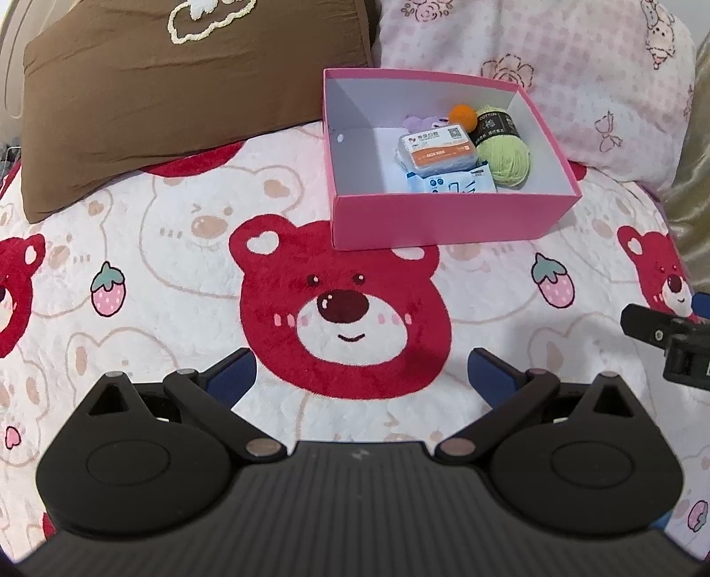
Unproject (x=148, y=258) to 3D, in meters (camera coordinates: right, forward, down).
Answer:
(-0.266, 0.360, -0.020)

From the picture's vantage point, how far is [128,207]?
1.269ft

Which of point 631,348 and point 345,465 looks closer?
point 345,465

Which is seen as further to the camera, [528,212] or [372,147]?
[372,147]

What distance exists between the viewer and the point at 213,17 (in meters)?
0.303

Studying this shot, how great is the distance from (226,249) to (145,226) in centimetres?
13.6

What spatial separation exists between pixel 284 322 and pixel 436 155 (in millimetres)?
262

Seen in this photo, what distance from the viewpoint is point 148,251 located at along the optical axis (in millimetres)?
364

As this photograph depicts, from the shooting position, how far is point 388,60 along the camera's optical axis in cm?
41.7

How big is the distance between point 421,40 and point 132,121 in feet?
1.389

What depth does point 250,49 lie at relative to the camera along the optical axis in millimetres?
339

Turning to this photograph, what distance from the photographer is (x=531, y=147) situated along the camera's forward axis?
0.394 meters

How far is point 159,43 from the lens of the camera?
31.3 centimetres

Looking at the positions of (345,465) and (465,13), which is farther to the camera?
(465,13)

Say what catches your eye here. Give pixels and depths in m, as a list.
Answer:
- pink checked pillow (555,67): 0.370 m
- orange-labelled packet (439,151): 0.377 m
- brown pillow (178,89): 0.348 m
- green yarn ball (504,153): 0.384 m
- pink box (444,220): 0.334 m
- orange ball (463,114): 0.393 m

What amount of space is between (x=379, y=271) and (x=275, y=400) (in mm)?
178

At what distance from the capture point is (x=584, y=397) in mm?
70

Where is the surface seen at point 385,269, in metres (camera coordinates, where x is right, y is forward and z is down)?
(0.031, 0.373, -0.005)
